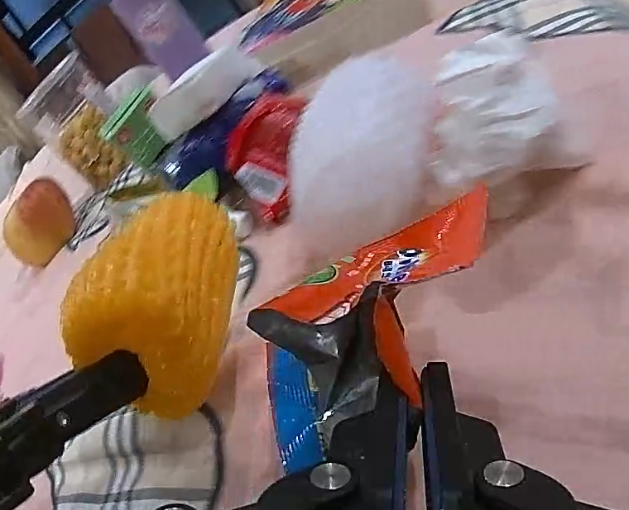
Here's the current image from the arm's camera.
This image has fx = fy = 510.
**how far pixel (89, 474) from pixel (408, 173)
A: 3.1 in B: 8.9 in C: 5.3 in D: 15.1 in**
B: 8.9 in

**Roughly how far is pixel (95, 173) from pixel (294, 59) in the actual scene?
A: 11.6 in B: 22.0 in**
A: 11.6 in

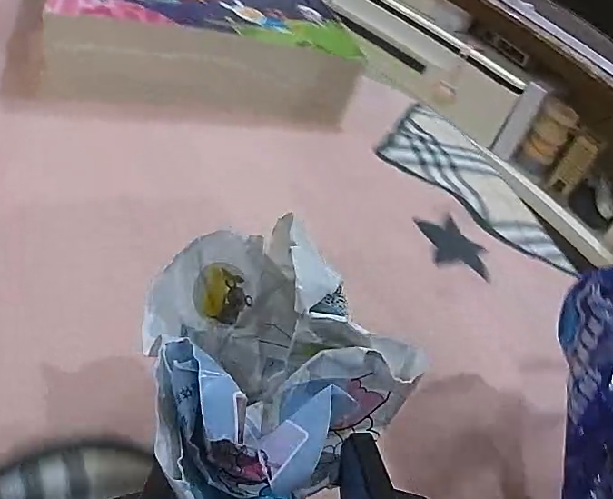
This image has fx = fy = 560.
**how far pixel (471, 130) from pixel (398, 461)
A: 18.9 in B: 51.4 in C: 84.9 in D: 31.2 in**
B: 51.4 in

**Roughly how far is pixel (349, 134) from pixel (252, 104) in the actual scene?
A: 2.3 in B: 4.4 in**
A: 2.3 in

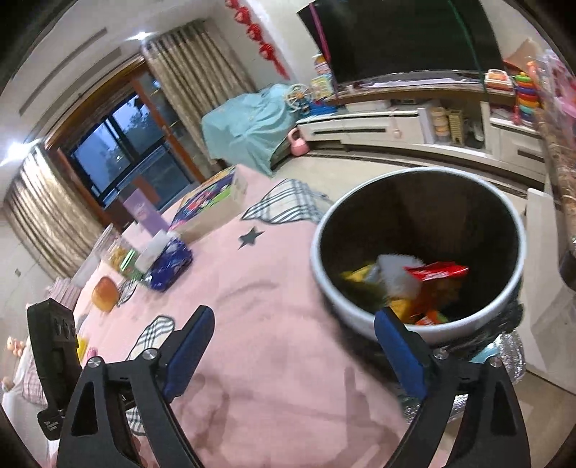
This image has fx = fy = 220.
**how far pixel (369, 78) from pixel (328, 126)
A: 43.0 in B: 20.1 in**
B: 20.1 in

**Roughly how far is pixel (222, 167) from pixel (391, 169) in the actual scene?
A: 41.6 in B: 21.7 in C: 79.7 in**
C: 79.7 in

